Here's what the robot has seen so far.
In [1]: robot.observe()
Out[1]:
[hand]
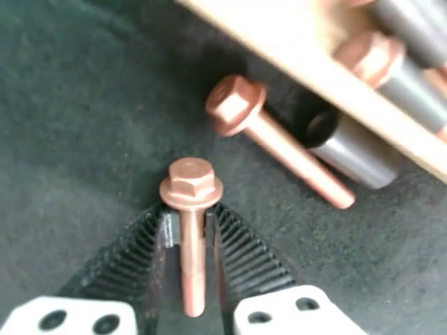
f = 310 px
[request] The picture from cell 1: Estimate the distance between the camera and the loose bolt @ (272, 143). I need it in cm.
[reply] 11.5 cm
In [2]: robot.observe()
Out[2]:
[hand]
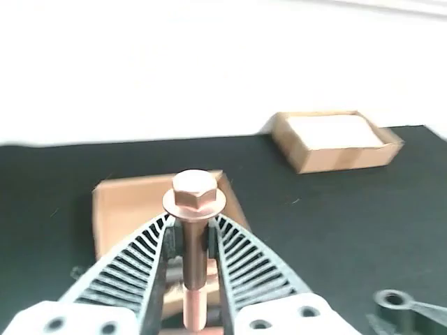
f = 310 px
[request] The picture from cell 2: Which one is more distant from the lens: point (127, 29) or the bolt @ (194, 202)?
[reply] Point (127, 29)
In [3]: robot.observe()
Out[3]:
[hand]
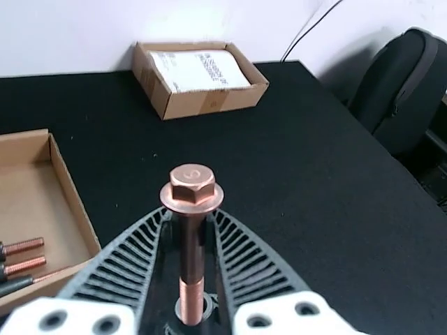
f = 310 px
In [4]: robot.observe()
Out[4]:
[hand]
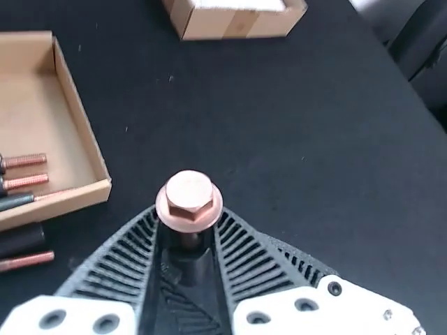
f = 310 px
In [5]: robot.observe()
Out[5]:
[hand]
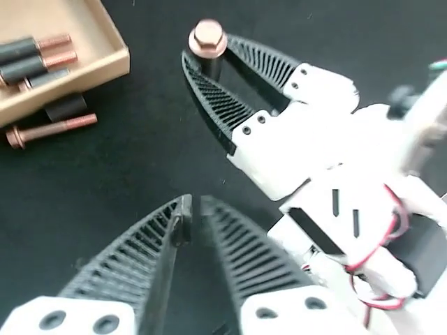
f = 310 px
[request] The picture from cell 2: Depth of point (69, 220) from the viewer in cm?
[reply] 37.4 cm
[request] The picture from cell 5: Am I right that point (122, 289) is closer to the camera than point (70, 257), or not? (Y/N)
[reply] Y
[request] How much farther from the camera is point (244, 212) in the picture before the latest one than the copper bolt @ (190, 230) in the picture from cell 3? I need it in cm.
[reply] 21.3 cm
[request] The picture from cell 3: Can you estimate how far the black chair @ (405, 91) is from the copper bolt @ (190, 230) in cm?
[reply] 84.5 cm
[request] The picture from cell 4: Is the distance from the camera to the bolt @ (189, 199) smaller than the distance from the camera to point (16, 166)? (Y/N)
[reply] Y
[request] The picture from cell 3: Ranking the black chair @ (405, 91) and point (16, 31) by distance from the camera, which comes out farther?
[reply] The black chair @ (405, 91)
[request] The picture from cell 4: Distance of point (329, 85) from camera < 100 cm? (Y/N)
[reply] Y
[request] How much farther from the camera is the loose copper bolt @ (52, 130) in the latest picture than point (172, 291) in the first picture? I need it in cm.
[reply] 15.1 cm
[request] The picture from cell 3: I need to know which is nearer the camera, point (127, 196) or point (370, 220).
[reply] Point (127, 196)
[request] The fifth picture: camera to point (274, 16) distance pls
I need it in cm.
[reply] 37.1 cm
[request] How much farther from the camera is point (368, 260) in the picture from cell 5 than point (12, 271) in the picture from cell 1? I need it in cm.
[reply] 2.7 cm
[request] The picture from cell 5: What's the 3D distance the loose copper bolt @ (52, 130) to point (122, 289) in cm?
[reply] 26.2 cm
